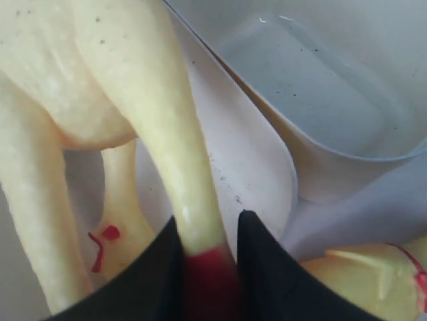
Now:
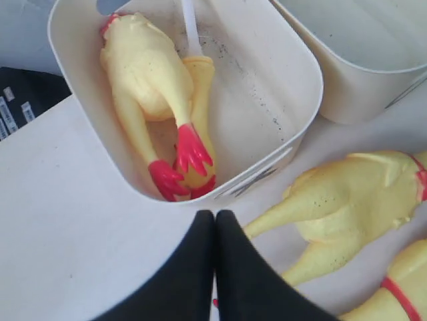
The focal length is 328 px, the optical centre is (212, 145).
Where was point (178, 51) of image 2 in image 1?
hidden
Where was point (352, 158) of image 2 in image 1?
[334, 257]
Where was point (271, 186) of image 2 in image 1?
hidden
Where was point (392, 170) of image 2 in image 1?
[386, 276]
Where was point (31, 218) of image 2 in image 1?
out of view
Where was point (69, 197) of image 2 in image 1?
out of view
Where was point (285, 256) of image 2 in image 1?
out of view
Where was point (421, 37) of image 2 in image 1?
[396, 100]
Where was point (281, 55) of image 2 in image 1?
[238, 129]
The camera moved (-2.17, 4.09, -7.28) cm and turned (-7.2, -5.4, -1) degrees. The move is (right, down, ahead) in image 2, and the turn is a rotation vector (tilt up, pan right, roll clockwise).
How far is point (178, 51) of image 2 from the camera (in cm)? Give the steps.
In image 1: hidden, so can't triangulate
Estimated depth ≈ 44.7 cm
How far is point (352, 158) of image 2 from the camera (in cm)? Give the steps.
In image 1: (334, 257)
Lens distortion: small
Without the rotation = (334, 257) rotated by (7.2, 5.4, 1) degrees = (364, 218)
Parallax in y = 218 - 158 = 60 px
Pixels from centre = 218 - 145 = 73 px
Depth = (focal length · move down - pixels from centre · move ahead) / parallax = (328 · 4.09 - 73 · (-7.28)) / 60 = (1341.52 - (-531.44)) / 60 = 1872.96 / 60 = 31.2 cm
